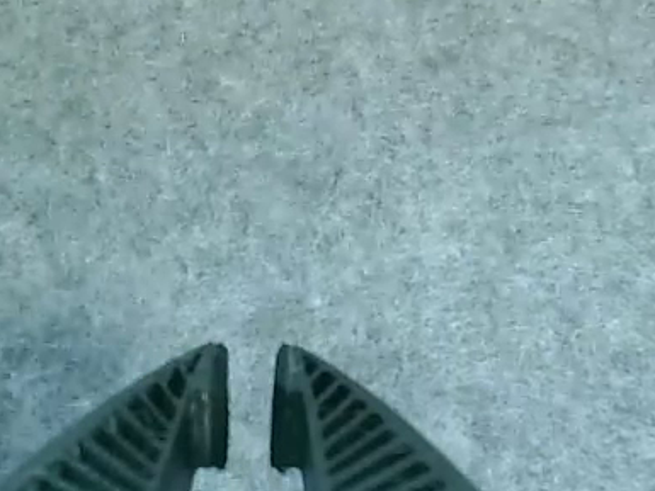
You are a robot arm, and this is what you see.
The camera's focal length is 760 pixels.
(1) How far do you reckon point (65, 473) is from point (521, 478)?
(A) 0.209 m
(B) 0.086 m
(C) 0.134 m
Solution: C
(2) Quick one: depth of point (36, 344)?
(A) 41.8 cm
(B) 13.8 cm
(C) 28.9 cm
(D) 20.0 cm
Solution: D
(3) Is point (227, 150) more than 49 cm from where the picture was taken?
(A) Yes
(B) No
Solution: B
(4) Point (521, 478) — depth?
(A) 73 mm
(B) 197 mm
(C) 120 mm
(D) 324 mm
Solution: B
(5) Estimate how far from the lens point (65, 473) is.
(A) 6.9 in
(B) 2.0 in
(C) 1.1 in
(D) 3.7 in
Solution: D
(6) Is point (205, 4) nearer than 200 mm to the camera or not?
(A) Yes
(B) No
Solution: B
